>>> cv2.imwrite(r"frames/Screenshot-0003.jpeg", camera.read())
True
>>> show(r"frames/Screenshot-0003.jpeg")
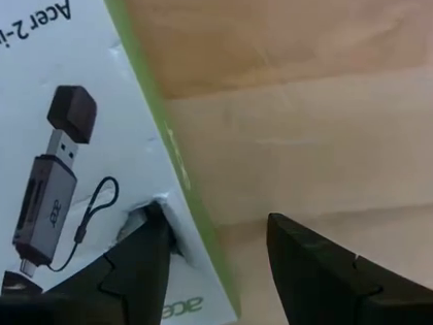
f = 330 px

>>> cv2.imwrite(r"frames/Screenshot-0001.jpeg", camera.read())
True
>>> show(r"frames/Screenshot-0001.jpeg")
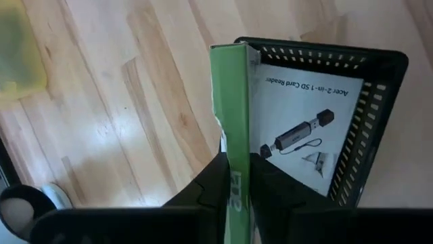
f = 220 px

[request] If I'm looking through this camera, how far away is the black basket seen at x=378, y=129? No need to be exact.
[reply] The black basket seen at x=378, y=129 sits about 0.14 m away.
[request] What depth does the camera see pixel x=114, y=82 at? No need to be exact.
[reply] Maybe 0.30 m.
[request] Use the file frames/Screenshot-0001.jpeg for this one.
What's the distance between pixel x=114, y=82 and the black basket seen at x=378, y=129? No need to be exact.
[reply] About 0.30 m, straight-line.
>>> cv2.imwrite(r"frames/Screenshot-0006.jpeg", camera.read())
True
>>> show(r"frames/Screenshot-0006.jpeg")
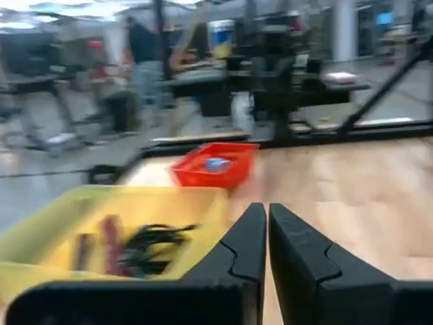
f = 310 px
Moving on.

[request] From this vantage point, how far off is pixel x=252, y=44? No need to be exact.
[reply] Its depth is about 0.56 m.
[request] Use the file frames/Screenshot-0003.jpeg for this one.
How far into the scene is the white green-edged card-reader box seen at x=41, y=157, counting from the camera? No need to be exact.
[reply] Roughly 0.09 m from the viewpoint.
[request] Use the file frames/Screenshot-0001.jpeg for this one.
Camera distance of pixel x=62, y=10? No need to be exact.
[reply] Depth: 0.31 m.
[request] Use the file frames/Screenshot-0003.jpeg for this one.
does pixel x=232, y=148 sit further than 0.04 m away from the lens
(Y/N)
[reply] Y
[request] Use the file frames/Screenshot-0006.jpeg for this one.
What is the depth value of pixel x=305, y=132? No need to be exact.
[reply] About 0.70 m.
